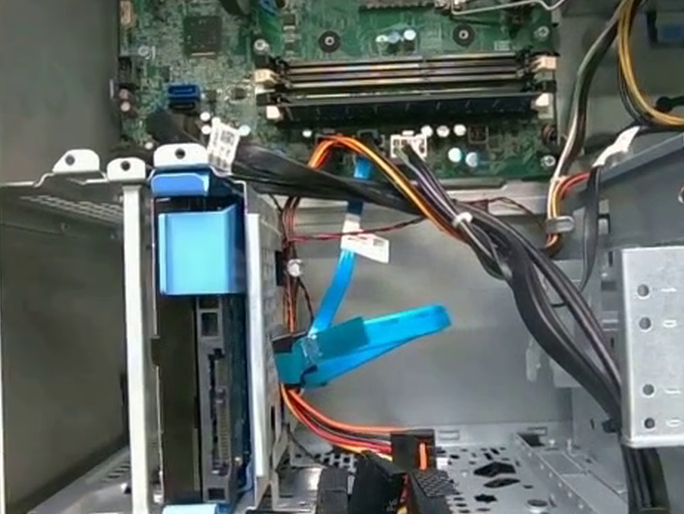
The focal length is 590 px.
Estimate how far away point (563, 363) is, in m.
0.217
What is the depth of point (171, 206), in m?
0.190
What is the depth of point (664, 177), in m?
0.216
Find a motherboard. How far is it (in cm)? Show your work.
Position in the image: (348, 42)
Edge pixels: (122, 45), (554, 45)
Apparent size = 554 - 122 = 432 px
Actual size ≈ 24.2 cm
Depth = focal length · actual size / apparent size = 590 · 24.2 / 432 = 33.1 cm
